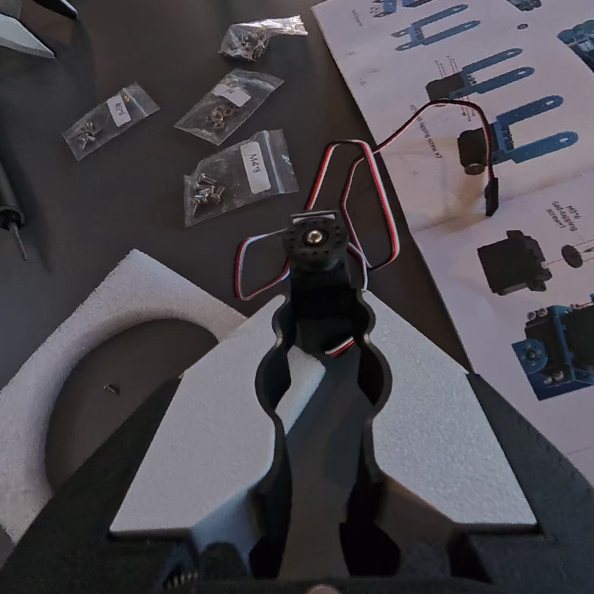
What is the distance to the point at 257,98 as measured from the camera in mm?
260

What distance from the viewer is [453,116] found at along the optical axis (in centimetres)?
19.6

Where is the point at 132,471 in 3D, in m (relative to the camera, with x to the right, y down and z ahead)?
(-0.029, 0.032, 0.073)

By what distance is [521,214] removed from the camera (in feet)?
0.553

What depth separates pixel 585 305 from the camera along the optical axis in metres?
0.143

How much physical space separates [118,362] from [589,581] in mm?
189

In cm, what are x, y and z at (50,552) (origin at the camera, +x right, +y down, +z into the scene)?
(-3.6, 3.9, 6.0)

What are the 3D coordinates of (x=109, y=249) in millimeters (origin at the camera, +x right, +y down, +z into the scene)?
(-100, -23, 231)

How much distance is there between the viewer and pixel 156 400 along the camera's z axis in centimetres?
8.9

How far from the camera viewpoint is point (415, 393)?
0.282ft

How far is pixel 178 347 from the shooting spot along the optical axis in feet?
0.615

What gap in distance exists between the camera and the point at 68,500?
0.068m

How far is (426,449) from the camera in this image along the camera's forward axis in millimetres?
72
